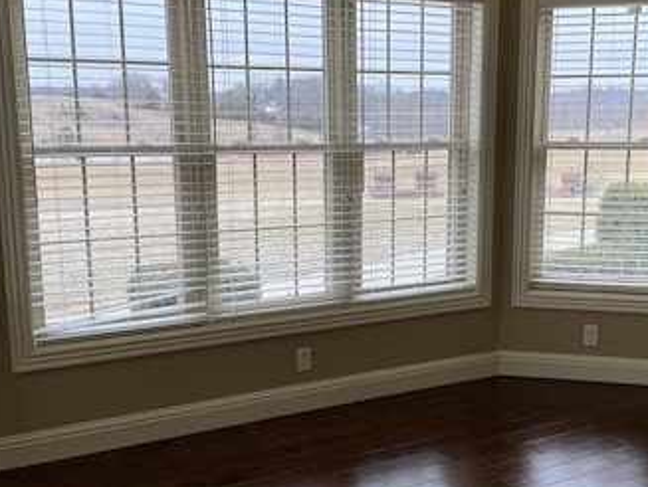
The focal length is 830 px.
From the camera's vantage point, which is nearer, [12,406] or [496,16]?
[12,406]

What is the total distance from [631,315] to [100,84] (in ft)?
9.50

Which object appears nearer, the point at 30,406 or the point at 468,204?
the point at 30,406

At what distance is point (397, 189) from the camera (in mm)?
4253

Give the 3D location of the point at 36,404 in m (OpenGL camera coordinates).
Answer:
(-1.19, -0.68, -3.63)

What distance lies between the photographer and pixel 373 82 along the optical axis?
4.09 meters

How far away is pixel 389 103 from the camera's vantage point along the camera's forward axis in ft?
13.6

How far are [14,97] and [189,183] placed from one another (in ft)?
2.51

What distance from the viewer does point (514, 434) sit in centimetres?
378

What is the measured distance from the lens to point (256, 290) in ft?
13.1

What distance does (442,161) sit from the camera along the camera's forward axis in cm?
433

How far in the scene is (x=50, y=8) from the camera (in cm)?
343

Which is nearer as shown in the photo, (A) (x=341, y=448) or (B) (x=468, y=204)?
(A) (x=341, y=448)

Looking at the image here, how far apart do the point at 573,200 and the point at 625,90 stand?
633mm

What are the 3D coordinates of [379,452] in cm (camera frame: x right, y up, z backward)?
(25, -92, -365)

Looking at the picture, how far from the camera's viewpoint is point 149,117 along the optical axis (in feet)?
12.0

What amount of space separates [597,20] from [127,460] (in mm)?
3089

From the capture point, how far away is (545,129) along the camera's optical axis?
4.36 meters

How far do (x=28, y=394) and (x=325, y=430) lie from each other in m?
1.29

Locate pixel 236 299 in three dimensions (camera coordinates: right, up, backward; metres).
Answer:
(-0.40, -0.27, -3.96)

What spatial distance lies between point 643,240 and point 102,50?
9.25 ft
